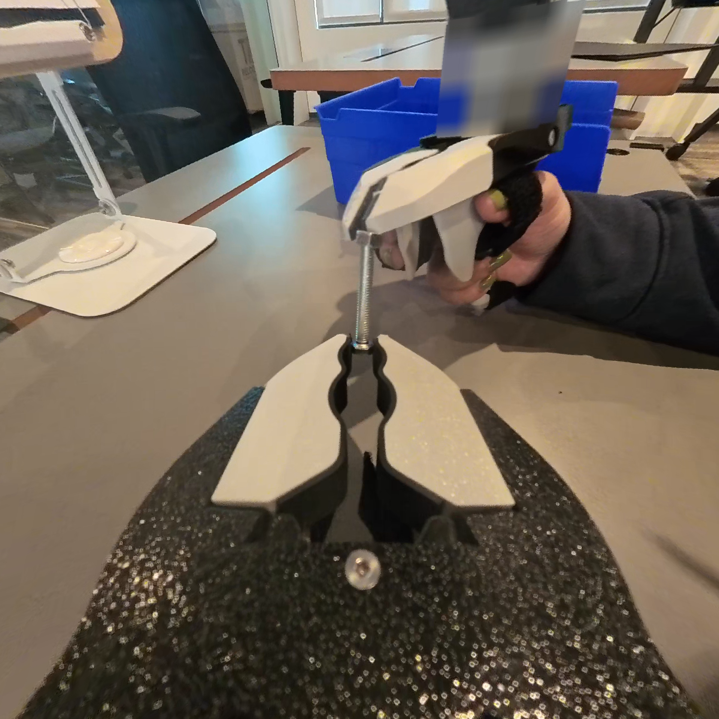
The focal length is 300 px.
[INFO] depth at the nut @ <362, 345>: 12.5 cm.
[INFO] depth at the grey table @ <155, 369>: 22.5 cm.
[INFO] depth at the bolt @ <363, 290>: 11.7 cm.
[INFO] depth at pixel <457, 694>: 3.8 cm.
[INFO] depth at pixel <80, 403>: 20.7 cm.
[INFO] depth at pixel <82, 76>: 242.4 cm.
